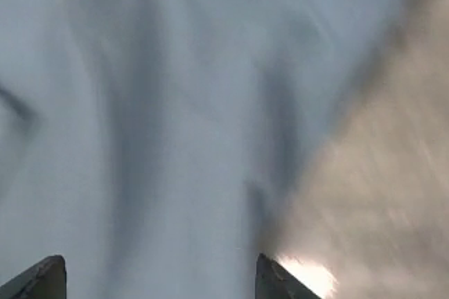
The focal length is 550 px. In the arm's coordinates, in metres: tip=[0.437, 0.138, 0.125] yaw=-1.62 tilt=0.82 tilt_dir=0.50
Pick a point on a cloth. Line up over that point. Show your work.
Cloth: pixel (133, 53)
Going straight down, the gripper lands at: (291, 199)
Offset right in the image ≈ -0.081 m
Offset up in the image ≈ 0.067 m
Image right, in the arm's axes = (cos(yaw), sin(yaw)) = (cos(-1.62), sin(-1.62)) = (-0.049, -0.999)
Image up, in the arm's axes = (-sin(yaw), cos(yaw)) = (0.999, -0.049)
Move = offset right · image right + offset up · image up = -0.081 · (-0.049, -0.999) + 0.067 · (0.999, -0.049) = (0.071, 0.078) m
New position = tip + move = (0.437, 0.138) + (0.071, 0.078) = (0.508, 0.216) m
Distance to move = √(0.071² + 0.078²) = 0.105 m
Lined up to begin with (within 0.02 m)? 0.105 ≥ 0.02, so no
